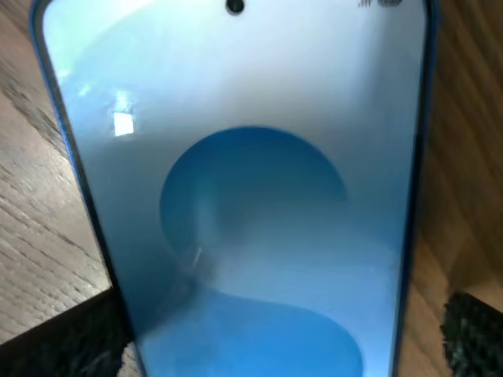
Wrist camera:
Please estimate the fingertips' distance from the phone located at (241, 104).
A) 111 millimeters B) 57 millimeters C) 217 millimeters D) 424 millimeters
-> B)
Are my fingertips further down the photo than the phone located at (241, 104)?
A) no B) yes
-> B)
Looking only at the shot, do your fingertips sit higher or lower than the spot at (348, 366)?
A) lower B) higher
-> B)
